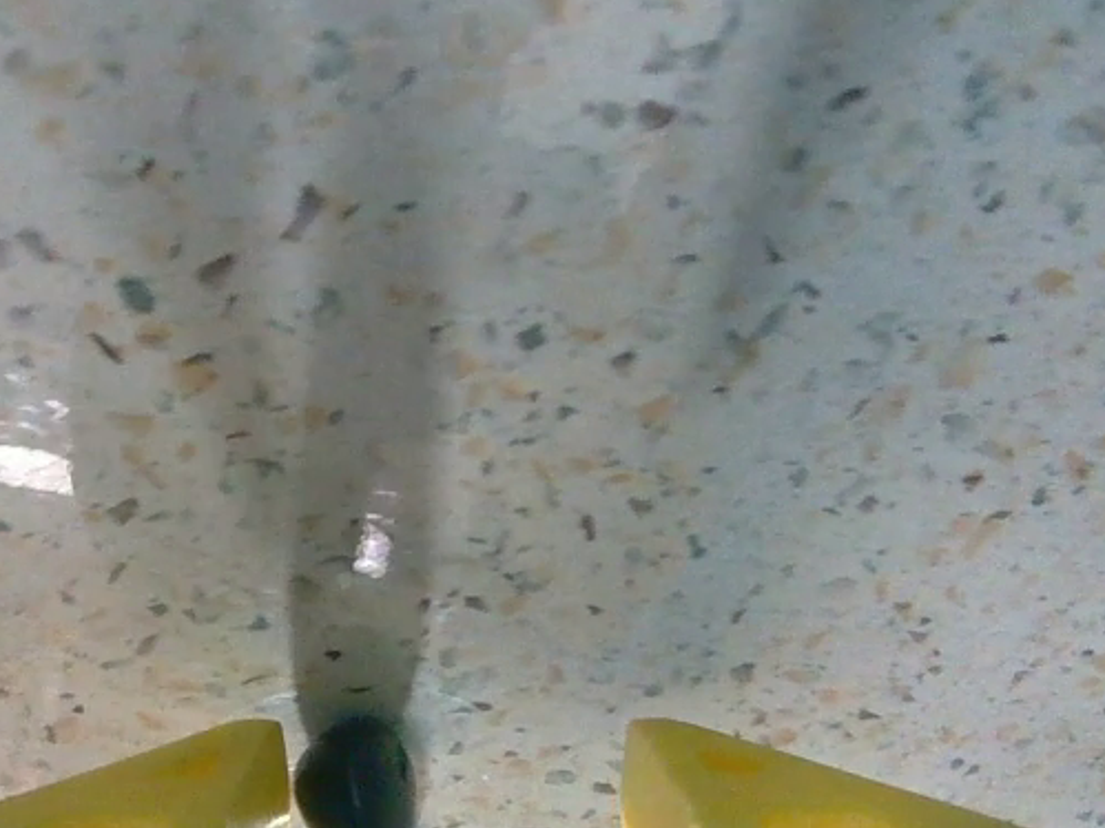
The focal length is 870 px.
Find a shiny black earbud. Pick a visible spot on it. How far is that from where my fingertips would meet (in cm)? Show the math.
Where the fingertips would meet: pixel (454, 760), depth ≈ 9.3 cm
Shiny black earbud: pixel (355, 791), depth ≈ 9.0 cm
Ahead = object depth − fingertip depth = 9.0 − 9.3 = -0.3 cm
Right of the fingertips ≈ -1.0 cm
Down from the fingertips ≈ 0.2 cm
Total distance = √(ahead² + right² + down²) = √((-0.3)² + (-1.0)² + 0.2²) = 1.1 cm
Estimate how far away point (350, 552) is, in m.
0.087
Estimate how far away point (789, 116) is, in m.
0.067
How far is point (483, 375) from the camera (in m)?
0.077
